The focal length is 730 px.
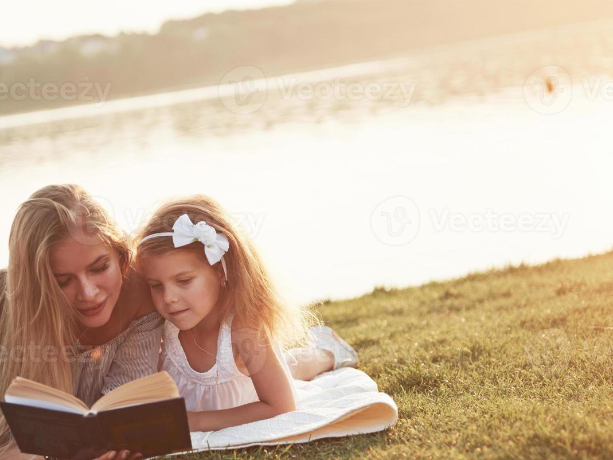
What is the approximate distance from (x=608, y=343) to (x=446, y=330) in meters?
1.19

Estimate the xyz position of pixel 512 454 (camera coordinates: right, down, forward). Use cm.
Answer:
(79, 86, 281)

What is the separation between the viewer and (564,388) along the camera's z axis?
356 centimetres

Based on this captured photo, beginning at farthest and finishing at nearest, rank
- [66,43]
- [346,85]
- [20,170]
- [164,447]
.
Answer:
[66,43], [346,85], [20,170], [164,447]

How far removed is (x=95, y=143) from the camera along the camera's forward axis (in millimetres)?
18930

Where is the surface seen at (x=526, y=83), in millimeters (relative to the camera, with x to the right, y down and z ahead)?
(6519, -4353, 21855)

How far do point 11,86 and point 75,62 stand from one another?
5.34 metres

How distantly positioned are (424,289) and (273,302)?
3263mm

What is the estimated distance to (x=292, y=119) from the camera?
2093cm

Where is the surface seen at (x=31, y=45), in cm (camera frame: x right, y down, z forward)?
(-1530, -1028, 3995)

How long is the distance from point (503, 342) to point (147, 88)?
4449cm

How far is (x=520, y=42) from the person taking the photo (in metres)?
47.7

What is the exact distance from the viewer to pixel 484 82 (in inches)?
934

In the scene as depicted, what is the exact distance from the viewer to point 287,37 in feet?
228

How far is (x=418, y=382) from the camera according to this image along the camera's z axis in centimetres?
408

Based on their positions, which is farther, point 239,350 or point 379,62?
point 379,62

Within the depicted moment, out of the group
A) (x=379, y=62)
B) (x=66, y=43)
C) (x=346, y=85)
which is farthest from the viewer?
(x=379, y=62)

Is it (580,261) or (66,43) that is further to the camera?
(66,43)

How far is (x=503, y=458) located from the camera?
9.17ft

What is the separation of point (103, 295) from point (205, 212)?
2.15ft

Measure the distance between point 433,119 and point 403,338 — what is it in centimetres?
1299

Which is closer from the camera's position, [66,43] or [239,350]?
[239,350]

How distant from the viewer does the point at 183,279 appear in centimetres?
352
